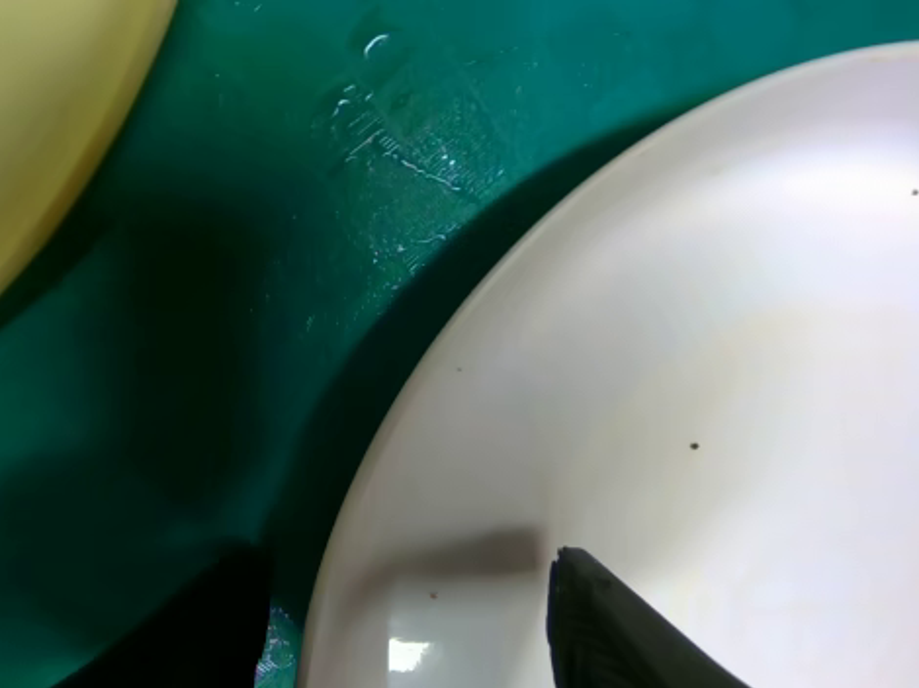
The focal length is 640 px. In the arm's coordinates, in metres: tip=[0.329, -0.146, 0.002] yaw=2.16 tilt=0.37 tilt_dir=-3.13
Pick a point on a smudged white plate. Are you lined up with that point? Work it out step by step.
Smudged white plate: pixel (755, 305)
Going straight down, the gripper lands at: (402, 576)
Offset right in the picture ≈ 0.058 m
Offset up in the picture ≈ 0.040 m
Picture right, in the arm's axes = (cos(yaw), sin(yaw)) = (cos(2.16), sin(2.16)) = (-0.556, 0.831)
Picture up, in the arm's axes = (-sin(yaw), cos(yaw)) = (-0.831, -0.556)
Move = offset right × picture right + offset up × picture up = 0.058 × (-0.556, 0.831) + 0.040 × (-0.831, -0.556) = (-0.065, 0.026) m
Goal = tip + move = (0.329, -0.146) + (-0.065, 0.026) = (0.264, -0.120) m
Distance to move = √((-0.065)² + 0.026²) = 0.070 m
Lined up (within 0.02 m)? 0.070 ≥ 0.02, so no
